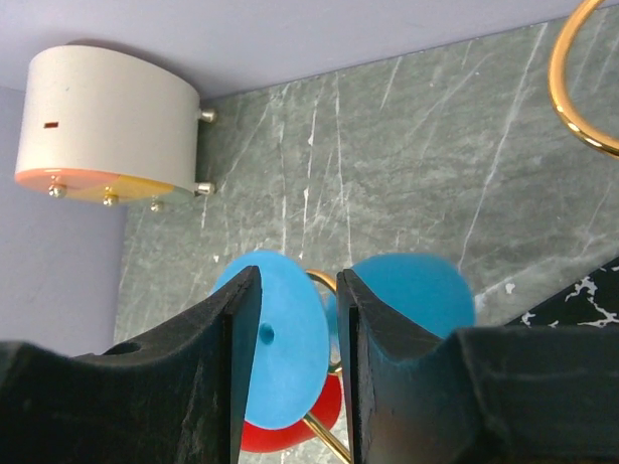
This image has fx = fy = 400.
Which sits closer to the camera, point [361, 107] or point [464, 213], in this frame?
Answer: It's point [464, 213].
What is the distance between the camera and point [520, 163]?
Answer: 36.9 cm, roughly.
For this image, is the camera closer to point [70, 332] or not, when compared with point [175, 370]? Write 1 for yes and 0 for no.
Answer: 0
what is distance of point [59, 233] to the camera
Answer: The camera is 78.8 cm from point [59, 233].
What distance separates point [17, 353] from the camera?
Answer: It's about 3.5 cm away.
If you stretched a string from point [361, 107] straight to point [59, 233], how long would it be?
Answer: Just about 65.7 cm.
